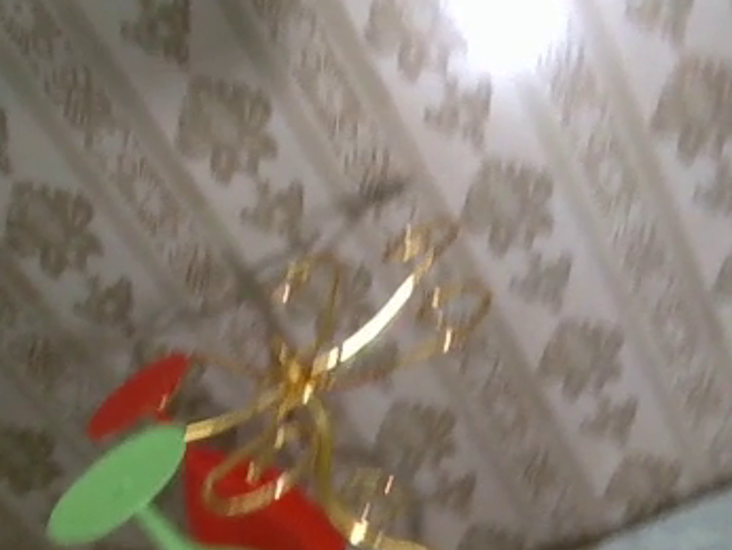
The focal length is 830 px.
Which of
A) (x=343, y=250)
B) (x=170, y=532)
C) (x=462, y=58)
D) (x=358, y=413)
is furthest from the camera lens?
(x=358, y=413)

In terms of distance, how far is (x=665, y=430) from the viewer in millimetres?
636

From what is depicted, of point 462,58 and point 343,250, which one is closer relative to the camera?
point 462,58

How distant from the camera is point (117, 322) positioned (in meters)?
0.60

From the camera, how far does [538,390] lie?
62.3 centimetres

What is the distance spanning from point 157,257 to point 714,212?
1.273 feet

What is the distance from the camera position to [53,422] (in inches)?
24.98

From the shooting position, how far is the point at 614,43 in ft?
1.74

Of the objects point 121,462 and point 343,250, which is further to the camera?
point 343,250

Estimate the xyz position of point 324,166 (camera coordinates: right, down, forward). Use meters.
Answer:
(-0.027, -0.071, 0.561)

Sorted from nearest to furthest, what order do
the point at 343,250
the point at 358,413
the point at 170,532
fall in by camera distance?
the point at 170,532 → the point at 343,250 → the point at 358,413

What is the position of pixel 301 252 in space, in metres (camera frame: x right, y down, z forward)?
(-0.044, -0.014, 0.583)

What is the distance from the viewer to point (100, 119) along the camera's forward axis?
0.55 m

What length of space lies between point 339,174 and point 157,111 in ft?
0.40

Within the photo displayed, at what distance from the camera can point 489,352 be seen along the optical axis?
61.1 centimetres

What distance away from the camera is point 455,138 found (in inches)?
21.78

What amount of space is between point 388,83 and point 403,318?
164mm

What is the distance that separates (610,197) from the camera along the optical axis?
0.57 m

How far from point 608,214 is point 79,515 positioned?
1.274ft

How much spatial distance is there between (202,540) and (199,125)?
267 millimetres

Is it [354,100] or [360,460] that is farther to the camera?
[360,460]

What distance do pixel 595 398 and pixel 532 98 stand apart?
23.5 centimetres

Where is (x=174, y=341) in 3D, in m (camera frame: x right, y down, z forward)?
(-0.139, 0.050, 0.609)
